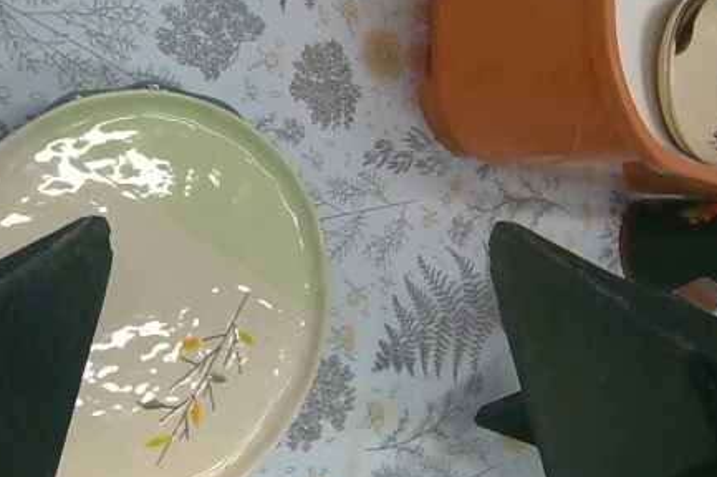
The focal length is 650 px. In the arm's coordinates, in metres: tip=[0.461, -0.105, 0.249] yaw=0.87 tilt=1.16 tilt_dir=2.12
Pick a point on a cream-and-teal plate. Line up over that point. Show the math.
Cream-and-teal plate: at (206, 353)
Going straight down, the gripper lands at: (44, 256)
Offset right in the picture ≈ 0.073 m
Offset up in the picture ≈ -0.049 m
Picture right, in the arm's axes = (cos(yaw), sin(yaw)) = (cos(0.87), sin(0.87)) = (0.645, 0.764)
Picture up, in the arm's axes = (-sin(yaw), cos(yaw)) = (-0.764, 0.645)
Move = offset right · picture right + offset up · picture up = 0.073 · (0.645, 0.764) + (-0.049) · (-0.764, 0.645) = (0.085, 0.024) m
Target = tip + move = (0.461, -0.105) + (0.085, 0.024) = (0.546, -0.081) m
Distance to move = √(0.085² + 0.024²) = 0.088 m
Lined up to begin with (within 0.02 m)? 0.088 ≥ 0.02, so no
